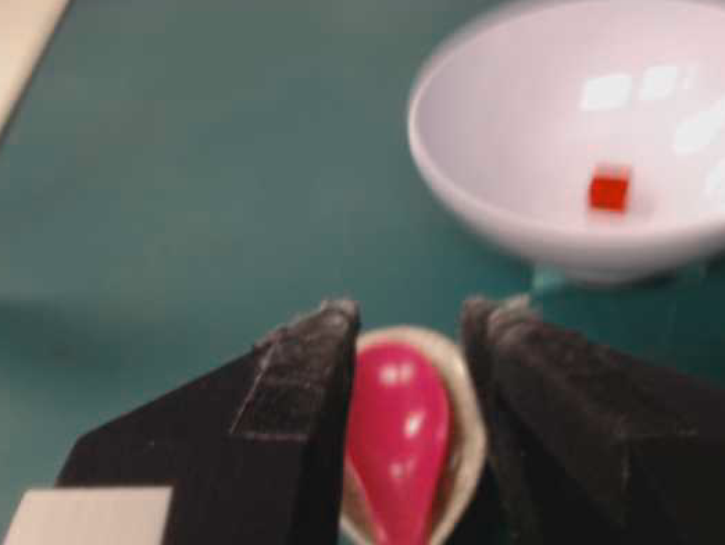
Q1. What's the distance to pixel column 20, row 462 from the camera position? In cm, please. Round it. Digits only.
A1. 34

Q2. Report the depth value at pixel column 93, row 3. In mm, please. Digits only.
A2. 596

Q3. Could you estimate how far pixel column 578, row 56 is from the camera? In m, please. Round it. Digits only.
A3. 0.39

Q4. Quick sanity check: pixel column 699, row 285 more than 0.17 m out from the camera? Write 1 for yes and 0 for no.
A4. 1

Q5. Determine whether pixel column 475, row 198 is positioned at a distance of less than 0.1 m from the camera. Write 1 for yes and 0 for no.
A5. 0

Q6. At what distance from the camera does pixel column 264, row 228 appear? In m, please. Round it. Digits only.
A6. 0.41

